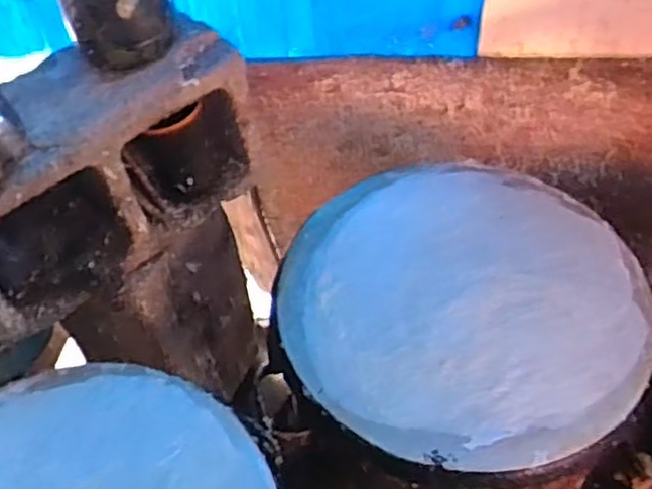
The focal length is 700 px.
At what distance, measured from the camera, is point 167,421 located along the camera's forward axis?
63.6cm

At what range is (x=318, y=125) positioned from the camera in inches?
42.02

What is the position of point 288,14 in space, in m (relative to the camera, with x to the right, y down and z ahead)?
(-0.051, -0.313, 0.950)

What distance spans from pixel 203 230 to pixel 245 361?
0.290 meters

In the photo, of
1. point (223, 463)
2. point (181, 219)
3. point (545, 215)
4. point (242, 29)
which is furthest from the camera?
point (242, 29)

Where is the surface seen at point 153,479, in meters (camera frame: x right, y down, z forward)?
(-0.147, 0.200, 0.601)

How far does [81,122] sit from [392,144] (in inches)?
19.42

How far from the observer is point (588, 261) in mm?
751

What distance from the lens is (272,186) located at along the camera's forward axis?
3.936ft

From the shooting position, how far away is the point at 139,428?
2.076 feet

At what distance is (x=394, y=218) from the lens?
0.796 metres

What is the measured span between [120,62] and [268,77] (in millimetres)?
291

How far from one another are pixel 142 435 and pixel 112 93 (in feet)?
1.172

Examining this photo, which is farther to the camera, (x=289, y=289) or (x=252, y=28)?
(x=252, y=28)

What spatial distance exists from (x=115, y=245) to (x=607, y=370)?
21.60 inches

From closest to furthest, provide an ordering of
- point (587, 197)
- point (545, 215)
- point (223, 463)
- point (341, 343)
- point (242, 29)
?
point (223, 463) < point (341, 343) < point (545, 215) < point (242, 29) < point (587, 197)

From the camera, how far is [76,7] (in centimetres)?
71.5

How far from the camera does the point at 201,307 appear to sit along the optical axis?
3.168 feet

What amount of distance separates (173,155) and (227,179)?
0.080m

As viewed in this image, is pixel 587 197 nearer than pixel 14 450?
No

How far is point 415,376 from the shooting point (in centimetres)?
66.9

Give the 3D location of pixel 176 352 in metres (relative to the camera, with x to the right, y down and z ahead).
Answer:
(-0.202, 0.146, 0.951)

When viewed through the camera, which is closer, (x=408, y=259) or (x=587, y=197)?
(x=408, y=259)
